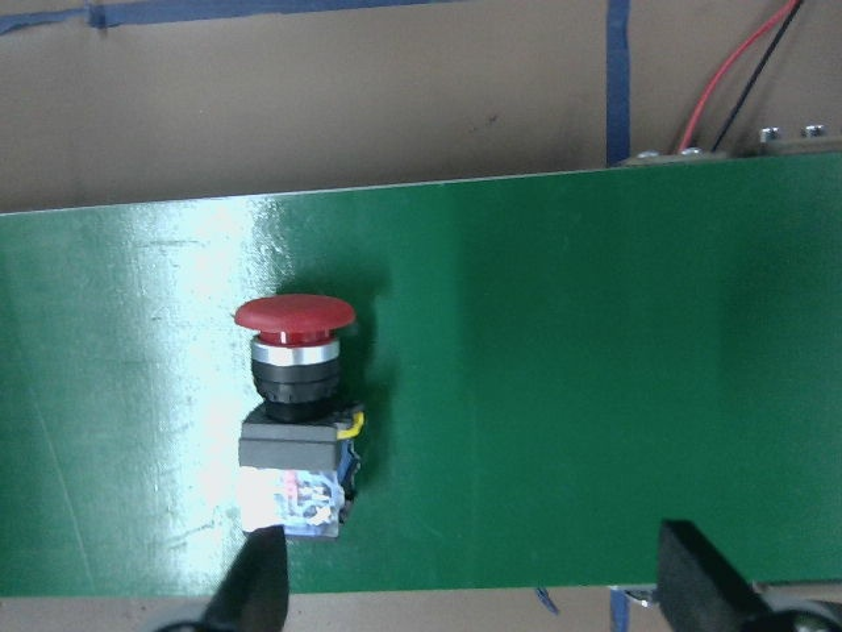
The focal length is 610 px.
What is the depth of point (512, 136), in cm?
27.7
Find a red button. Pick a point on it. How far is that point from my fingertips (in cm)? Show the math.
Where the fingertips would meet: pixel (468, 536), depth ≈ 16.0 cm
Red button: pixel (287, 319), depth ≈ 19.6 cm
Ahead = object depth - fingertip depth = 19.6 - 16.0 = 3.6 cm
Right of the fingertips ≈ -5.5 cm
Down from the fingertips ≈ -5.7 cm
Distance = √(ahead² + right² + down²) = √(3.6² + (-5.5)² + (-5.7)²) = 8.7 cm
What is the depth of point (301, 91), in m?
0.28
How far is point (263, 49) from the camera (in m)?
0.28
